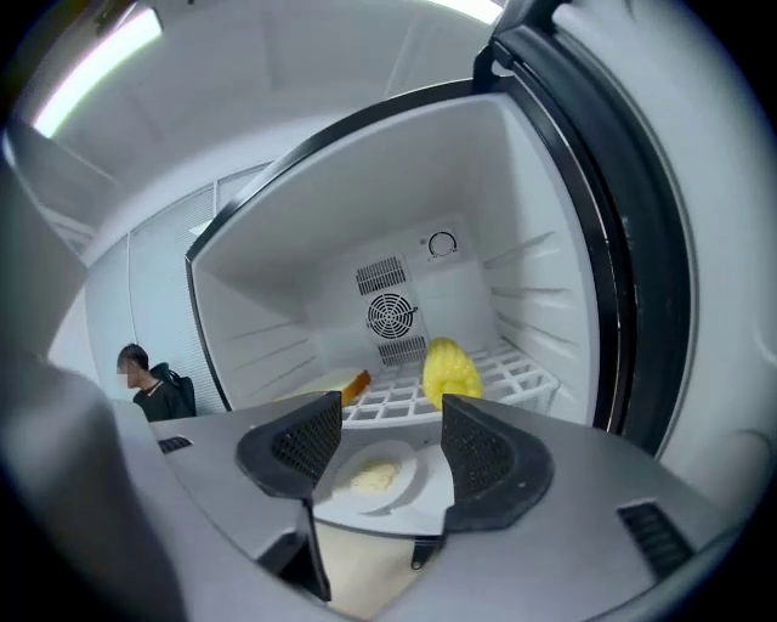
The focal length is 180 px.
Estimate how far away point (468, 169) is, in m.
0.149
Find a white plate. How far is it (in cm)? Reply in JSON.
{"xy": [374, 475], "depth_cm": 22.5}
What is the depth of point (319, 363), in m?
0.354
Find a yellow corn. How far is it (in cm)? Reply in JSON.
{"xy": [449, 369], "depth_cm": 13.4}
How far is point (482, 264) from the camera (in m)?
0.261
